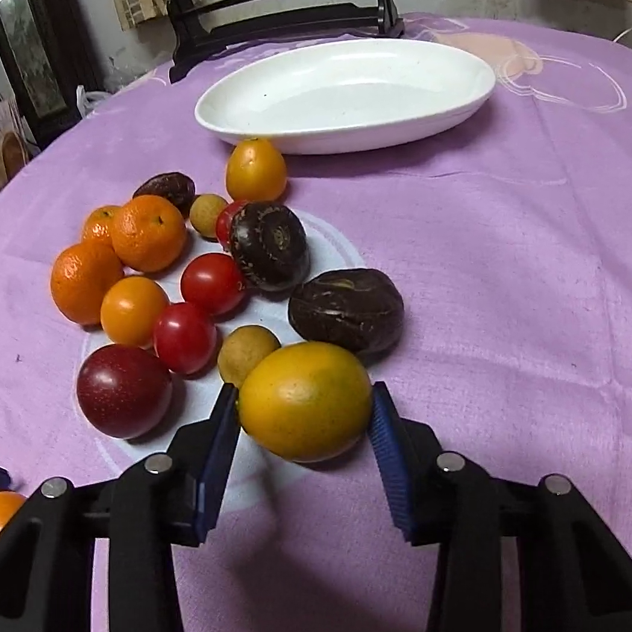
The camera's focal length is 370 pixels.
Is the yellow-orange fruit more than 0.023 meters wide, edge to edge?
Yes
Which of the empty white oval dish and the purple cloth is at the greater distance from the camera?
The empty white oval dish
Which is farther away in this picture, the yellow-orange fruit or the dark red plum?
The dark red plum
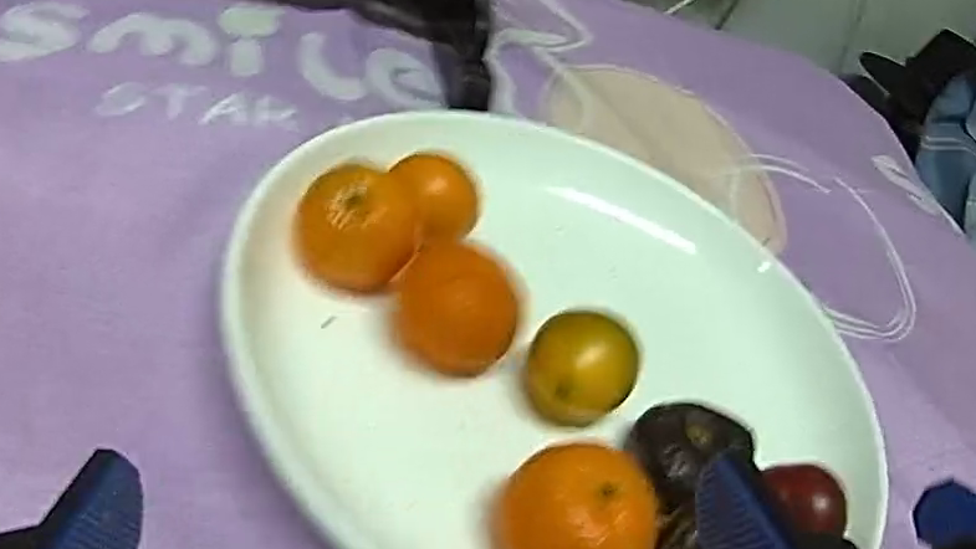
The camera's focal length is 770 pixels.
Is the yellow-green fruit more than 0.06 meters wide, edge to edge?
No
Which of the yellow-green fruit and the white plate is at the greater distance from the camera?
The white plate
